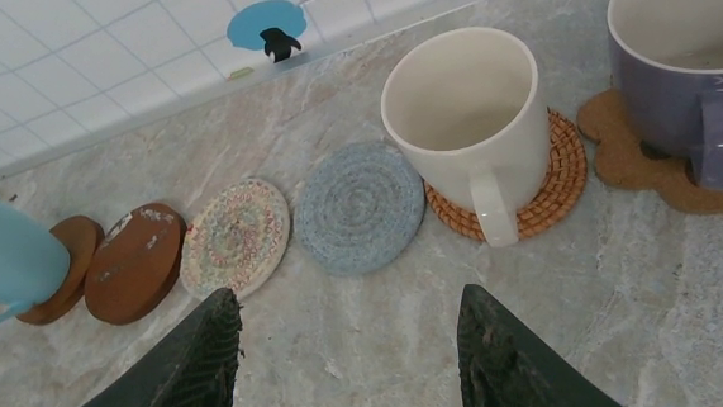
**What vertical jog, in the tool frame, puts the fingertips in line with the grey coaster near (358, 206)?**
0.136 meters down

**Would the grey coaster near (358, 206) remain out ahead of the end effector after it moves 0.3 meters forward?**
No

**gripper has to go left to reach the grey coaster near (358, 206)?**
No

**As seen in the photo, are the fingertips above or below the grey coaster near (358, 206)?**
Below

